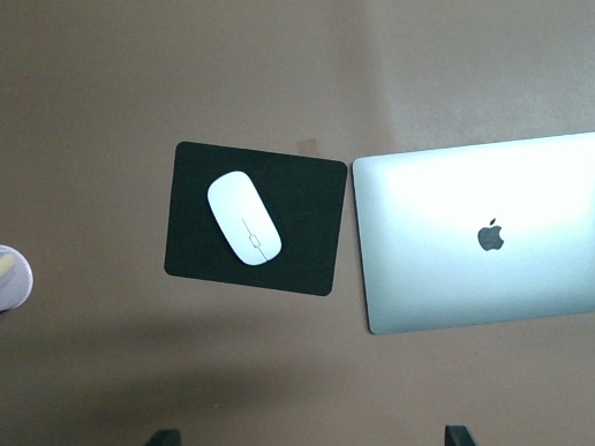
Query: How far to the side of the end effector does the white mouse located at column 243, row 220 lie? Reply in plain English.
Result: For the white mouse located at column 243, row 220: 4.1 inches to the left.
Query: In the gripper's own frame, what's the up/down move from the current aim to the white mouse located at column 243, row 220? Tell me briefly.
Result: 3.4 inches up in the wrist view.
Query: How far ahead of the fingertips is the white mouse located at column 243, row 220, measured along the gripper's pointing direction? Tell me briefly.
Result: 14.1 inches forward.
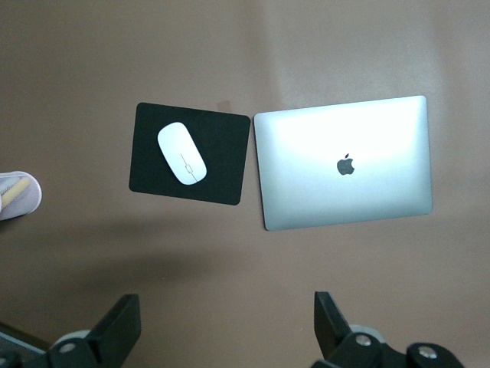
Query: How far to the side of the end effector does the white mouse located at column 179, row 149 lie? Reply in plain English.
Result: For the white mouse located at column 179, row 149: 4.2 inches to the left.
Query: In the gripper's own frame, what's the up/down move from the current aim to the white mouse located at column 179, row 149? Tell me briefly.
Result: 3.8 inches up in the wrist view.
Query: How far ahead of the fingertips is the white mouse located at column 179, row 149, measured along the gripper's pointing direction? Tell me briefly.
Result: 14.1 inches forward.
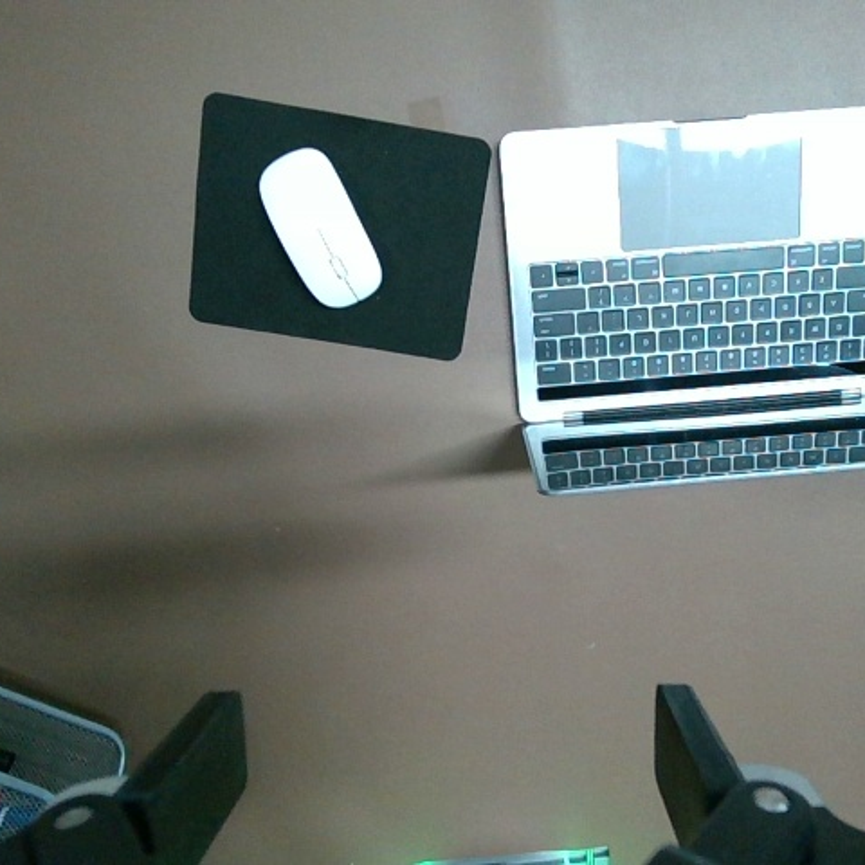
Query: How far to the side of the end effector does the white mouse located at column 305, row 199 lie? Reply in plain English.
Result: For the white mouse located at column 305, row 199: 4.9 inches to the left.
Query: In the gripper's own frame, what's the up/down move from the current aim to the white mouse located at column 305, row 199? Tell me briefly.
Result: 7.9 inches up in the wrist view.
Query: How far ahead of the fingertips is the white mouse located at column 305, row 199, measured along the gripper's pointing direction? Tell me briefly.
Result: 13.4 inches forward.
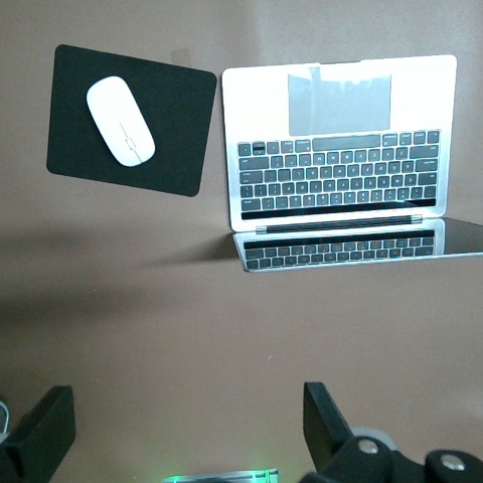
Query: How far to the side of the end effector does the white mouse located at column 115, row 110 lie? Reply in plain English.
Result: For the white mouse located at column 115, row 110: 4.5 inches to the left.
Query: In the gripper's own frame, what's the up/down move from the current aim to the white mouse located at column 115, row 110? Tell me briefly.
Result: 8.0 inches up in the wrist view.
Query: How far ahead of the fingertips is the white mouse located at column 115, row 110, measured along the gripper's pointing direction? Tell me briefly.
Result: 13.3 inches forward.
